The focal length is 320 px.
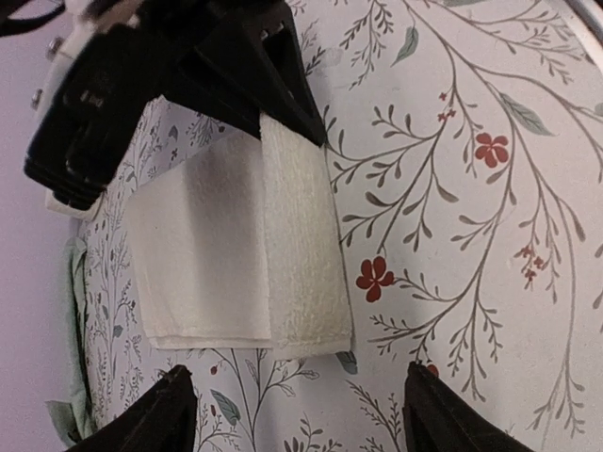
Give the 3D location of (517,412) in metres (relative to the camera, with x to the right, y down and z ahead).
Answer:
(0.084, 0.074, 0.089)

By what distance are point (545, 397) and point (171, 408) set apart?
13.0 centimetres

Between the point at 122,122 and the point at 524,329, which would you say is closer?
the point at 122,122

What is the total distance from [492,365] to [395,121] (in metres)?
0.119

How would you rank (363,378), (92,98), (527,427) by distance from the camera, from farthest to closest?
(363,378) → (527,427) → (92,98)

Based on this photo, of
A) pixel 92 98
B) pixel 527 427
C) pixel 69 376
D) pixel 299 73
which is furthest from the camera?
pixel 69 376

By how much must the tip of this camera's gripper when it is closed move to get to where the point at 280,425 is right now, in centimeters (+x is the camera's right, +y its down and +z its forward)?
(-1.1, 6.4, 6.3)

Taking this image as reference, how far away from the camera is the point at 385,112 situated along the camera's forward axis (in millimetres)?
153

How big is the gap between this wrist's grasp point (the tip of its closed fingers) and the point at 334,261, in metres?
0.057

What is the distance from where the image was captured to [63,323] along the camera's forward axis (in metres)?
0.401

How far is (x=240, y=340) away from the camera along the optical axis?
0.608 ft

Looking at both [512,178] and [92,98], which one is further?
[512,178]

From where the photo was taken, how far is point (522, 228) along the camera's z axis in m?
0.104

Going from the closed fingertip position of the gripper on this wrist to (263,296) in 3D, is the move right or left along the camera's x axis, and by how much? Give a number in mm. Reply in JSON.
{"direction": "left", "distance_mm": 20}

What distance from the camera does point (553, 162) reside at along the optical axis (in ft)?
0.322

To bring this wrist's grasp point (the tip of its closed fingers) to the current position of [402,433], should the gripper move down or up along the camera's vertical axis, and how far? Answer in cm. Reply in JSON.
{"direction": "down", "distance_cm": 4.2}

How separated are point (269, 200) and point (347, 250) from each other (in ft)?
0.149

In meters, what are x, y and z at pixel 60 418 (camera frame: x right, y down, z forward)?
(-0.325, 0.269, 0.297)

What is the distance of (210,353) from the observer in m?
0.205

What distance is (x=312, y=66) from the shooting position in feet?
0.632

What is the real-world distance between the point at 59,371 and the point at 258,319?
19.89 inches

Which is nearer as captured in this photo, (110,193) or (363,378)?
(363,378)

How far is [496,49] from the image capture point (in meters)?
0.118

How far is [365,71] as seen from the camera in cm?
16.5

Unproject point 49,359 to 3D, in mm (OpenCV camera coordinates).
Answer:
(-433, 239, 406)

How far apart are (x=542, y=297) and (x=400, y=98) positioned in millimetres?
112

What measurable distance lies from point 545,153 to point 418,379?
0.324 feet
